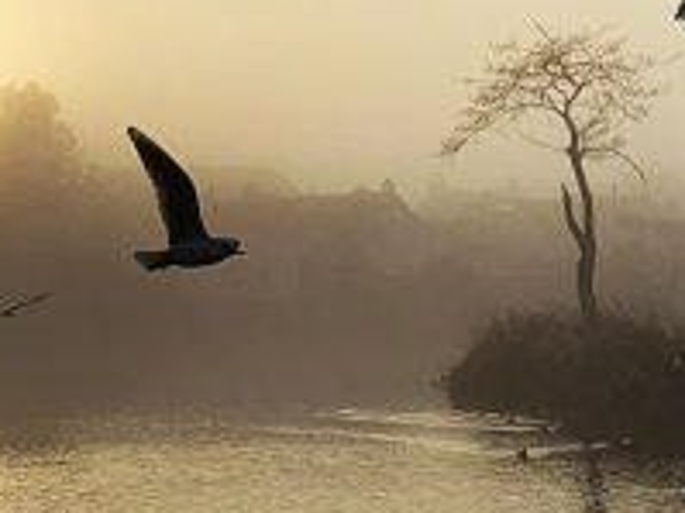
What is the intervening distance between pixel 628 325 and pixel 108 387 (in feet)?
74.6

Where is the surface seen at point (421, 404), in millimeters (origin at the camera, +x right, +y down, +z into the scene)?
(2531, 4740, 50624)

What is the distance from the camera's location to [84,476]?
116ft

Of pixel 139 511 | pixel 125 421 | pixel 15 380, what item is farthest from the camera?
pixel 15 380

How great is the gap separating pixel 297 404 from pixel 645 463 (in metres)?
18.5

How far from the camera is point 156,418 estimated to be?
48.7 m

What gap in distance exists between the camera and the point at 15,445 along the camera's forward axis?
1639 inches

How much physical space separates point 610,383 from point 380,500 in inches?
587

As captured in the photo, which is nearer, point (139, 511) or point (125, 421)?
point (139, 511)

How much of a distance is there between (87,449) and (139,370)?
1225 inches

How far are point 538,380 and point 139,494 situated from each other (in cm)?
1941

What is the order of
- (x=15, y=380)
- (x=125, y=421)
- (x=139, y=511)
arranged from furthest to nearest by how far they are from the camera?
(x=15, y=380) → (x=125, y=421) → (x=139, y=511)

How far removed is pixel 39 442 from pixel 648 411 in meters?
16.3

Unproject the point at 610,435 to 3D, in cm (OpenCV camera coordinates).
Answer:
(703, 469, 4143)

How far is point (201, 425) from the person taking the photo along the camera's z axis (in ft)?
152

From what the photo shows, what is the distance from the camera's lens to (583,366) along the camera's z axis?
46526 mm

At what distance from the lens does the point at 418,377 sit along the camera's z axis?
62.5 metres

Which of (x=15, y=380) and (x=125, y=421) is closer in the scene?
(x=125, y=421)

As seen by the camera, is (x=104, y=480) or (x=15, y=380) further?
(x=15, y=380)

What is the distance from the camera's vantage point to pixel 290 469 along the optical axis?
1402 inches

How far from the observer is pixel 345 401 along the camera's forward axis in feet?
174

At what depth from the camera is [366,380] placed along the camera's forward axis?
62157 millimetres

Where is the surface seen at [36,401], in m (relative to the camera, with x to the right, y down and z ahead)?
(-10.71, 5.07, 55.41)
